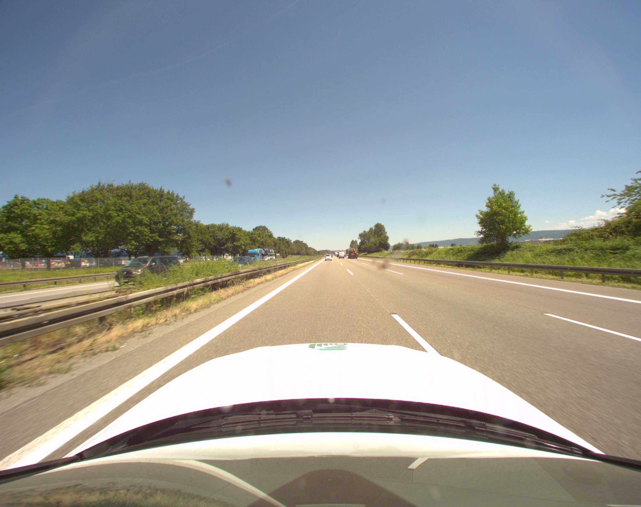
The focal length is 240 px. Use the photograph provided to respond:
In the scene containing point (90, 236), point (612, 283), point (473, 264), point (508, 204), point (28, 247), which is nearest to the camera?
point (612, 283)

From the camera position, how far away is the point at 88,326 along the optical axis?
4.88 meters

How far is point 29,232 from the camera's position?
149ft

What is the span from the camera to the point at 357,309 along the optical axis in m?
6.57

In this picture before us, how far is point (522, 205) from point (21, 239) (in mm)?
80664

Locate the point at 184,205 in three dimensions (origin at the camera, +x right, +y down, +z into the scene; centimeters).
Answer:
(-3329, -1077, 5665)

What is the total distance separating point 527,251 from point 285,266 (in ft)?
72.0

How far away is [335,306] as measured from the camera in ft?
23.2

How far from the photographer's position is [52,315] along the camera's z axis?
3613 millimetres

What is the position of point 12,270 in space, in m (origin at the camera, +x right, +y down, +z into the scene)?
(-37.16, 2.19, 28.52)

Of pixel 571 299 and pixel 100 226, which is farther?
pixel 100 226

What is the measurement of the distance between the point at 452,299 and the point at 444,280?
6.24 metres

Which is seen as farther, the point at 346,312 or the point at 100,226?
the point at 100,226

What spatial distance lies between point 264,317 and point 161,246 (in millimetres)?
55110

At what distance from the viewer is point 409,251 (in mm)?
53965

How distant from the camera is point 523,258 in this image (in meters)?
19.8

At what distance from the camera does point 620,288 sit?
9716 millimetres

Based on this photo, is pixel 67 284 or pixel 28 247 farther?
pixel 28 247

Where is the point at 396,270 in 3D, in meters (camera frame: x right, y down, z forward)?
(6.50, 1.63, 21.82)

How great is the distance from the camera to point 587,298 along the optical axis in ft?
25.3

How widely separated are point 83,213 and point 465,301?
52.6 metres

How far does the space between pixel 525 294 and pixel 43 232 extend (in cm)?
6956

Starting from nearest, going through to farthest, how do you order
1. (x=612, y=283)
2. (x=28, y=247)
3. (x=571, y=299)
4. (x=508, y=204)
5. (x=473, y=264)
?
(x=571, y=299), (x=612, y=283), (x=473, y=264), (x=508, y=204), (x=28, y=247)
